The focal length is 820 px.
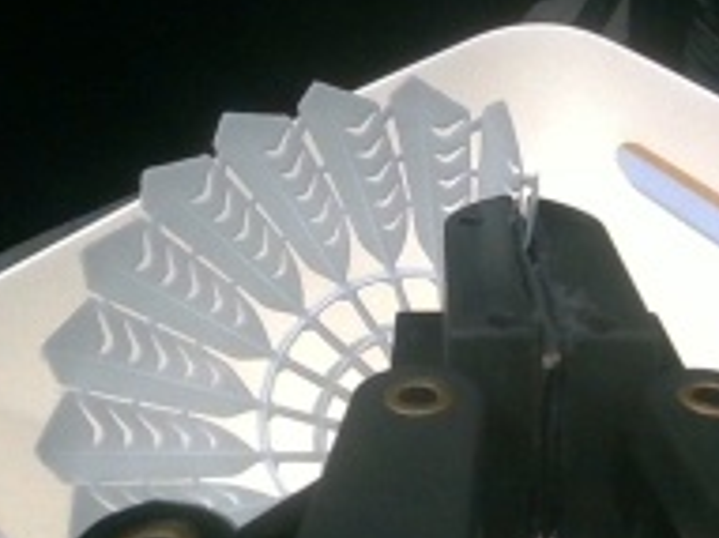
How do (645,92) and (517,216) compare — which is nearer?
(517,216)

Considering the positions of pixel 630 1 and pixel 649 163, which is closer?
pixel 649 163

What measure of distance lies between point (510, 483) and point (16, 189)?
1.25 metres

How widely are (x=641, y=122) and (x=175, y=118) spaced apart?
105.7 centimetres

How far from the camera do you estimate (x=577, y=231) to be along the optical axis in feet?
0.34

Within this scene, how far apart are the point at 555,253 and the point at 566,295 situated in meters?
0.01

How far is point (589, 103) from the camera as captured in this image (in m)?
0.32

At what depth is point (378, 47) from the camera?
1366 mm

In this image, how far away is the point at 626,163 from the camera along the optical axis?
333mm

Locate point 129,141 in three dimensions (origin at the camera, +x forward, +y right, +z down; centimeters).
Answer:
(125.4, -34.1, -19.4)

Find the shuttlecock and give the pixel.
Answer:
(261,284)

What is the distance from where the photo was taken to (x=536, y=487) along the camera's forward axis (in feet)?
0.27

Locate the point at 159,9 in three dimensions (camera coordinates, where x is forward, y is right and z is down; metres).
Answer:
(1.151, -0.275, -0.363)

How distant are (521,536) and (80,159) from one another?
48.84 inches

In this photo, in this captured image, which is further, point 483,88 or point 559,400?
point 483,88

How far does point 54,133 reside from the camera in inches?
46.76

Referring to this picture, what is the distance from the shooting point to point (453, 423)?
0.07 m

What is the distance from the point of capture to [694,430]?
0.07 metres
